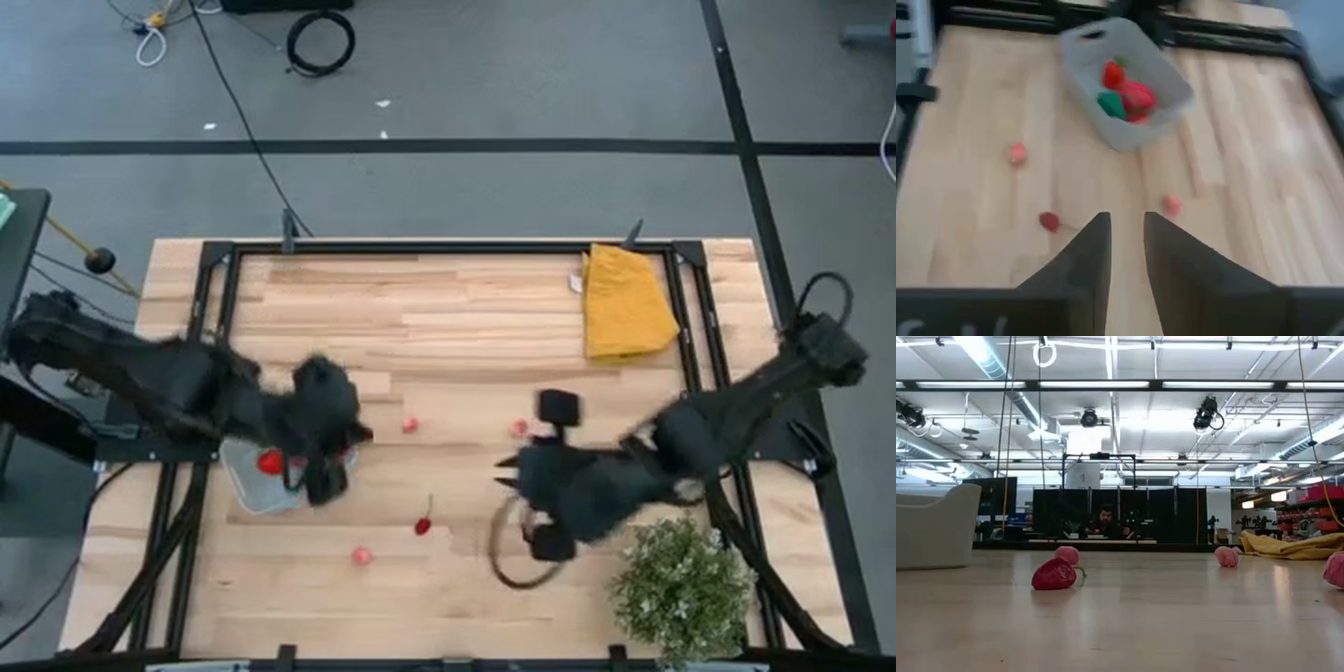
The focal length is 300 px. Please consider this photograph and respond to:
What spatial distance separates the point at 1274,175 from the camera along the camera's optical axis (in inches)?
20.38

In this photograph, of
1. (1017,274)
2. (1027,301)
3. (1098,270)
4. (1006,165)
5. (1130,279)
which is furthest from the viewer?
(1006,165)

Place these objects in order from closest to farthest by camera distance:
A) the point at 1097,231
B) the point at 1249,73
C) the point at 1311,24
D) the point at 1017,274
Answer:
the point at 1097,231
the point at 1017,274
the point at 1249,73
the point at 1311,24

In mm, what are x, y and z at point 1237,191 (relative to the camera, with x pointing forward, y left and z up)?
(485, -184, -37)

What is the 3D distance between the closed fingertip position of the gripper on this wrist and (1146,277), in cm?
30.7

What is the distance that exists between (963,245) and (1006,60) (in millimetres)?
320

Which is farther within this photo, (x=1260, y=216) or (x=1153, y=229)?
(x=1260, y=216)

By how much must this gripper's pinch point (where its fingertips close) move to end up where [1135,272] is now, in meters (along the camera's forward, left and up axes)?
(0.280, -0.015, -0.114)

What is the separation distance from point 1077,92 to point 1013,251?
0.824 ft

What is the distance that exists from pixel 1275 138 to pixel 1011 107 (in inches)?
18.11

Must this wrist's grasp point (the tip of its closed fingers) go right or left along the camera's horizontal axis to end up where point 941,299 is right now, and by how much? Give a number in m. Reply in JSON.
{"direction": "left", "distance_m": 0.024}

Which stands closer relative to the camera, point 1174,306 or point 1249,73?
point 1174,306

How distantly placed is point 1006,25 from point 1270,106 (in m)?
0.52

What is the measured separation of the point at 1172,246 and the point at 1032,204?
350mm

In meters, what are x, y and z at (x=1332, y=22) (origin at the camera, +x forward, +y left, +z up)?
(2.478, -1.669, 1.143)

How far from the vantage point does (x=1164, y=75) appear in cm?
49.0

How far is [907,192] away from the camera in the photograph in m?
0.37

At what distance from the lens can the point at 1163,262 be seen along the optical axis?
0.08 metres

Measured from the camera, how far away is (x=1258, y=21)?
718mm

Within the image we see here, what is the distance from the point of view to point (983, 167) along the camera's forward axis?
0.41 meters

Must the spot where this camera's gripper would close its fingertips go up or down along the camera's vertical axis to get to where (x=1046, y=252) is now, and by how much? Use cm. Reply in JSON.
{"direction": "down", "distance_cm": 8.7}

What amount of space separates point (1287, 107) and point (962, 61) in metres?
0.60

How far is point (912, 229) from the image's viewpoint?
13.89 inches

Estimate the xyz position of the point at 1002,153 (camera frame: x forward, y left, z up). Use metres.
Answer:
(0.427, 0.169, 0.021)

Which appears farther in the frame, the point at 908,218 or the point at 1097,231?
the point at 908,218

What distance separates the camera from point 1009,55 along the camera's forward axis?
518mm

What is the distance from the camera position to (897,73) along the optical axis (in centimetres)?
45.0
